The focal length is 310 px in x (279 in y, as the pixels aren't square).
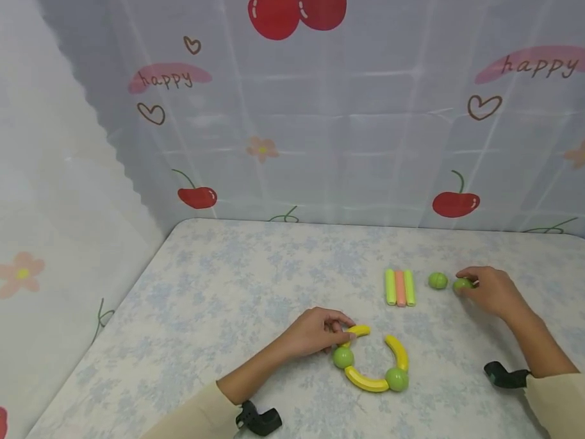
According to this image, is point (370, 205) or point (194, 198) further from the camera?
point (194, 198)

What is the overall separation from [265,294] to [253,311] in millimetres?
46

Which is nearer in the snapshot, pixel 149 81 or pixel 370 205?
pixel 149 81

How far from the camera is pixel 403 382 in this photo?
1.522 feet

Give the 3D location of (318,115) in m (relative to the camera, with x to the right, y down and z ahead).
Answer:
(0.048, -0.216, 0.565)

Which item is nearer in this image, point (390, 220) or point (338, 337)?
point (338, 337)

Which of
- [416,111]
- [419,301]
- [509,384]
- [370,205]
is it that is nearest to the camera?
[509,384]

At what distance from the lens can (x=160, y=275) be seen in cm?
70.3

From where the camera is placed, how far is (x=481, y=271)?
519mm

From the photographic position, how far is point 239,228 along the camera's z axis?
808 millimetres

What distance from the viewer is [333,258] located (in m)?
0.70

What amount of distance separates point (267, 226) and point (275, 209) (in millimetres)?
57

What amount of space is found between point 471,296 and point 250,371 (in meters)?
0.40

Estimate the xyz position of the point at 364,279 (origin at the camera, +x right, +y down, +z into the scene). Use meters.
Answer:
(0.151, 0.140, 0.639)

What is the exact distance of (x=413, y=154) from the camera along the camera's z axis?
1.946 feet

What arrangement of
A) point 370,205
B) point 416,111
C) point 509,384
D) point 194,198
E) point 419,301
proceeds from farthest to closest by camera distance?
point 194,198 → point 370,205 → point 419,301 → point 416,111 → point 509,384

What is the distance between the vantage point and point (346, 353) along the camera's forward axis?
500 millimetres

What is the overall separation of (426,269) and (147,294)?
599mm

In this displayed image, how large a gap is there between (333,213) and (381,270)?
0.623 ft

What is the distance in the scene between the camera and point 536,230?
690mm

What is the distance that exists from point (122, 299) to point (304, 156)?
1.670ft

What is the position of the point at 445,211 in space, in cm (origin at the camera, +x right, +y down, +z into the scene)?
(35.2, -2.0, 69.2)

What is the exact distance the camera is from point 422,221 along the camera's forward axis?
28.40 inches
